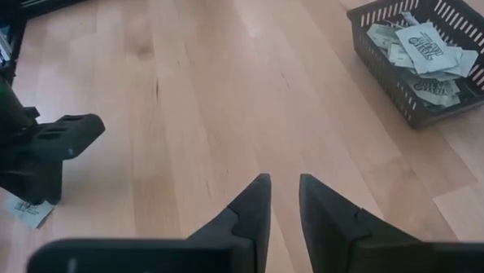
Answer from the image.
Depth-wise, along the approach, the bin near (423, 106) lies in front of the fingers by 13.2 centimeters.
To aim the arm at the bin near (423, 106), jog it 13.2 centimeters right and 0.8 centimeters up.
